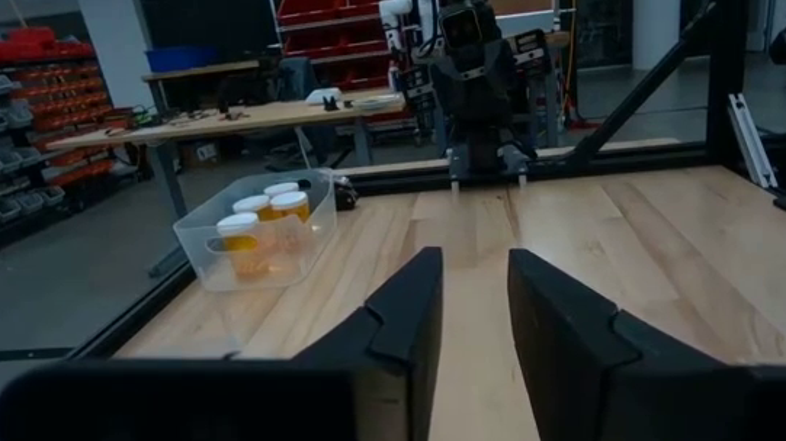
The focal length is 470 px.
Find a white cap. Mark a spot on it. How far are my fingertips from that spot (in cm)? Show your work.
Where the fingertips would meet: at (484, 275), depth ≈ 11.0 cm
White cap: at (241, 222), depth ≈ 51.1 cm
Ahead = object depth − fingertip depth = 51.1 − 11.0 = 40.1 cm
Right of the fingertips ≈ -22.7 cm
Down from the fingertips ≈ 1.3 cm
Total distance = √(ahead² + right² + down²) = √(40.1² + (-22.7)² + 1.3²) = 46.1 cm
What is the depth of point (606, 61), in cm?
498.8
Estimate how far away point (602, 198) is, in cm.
65.2
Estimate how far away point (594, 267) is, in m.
0.481
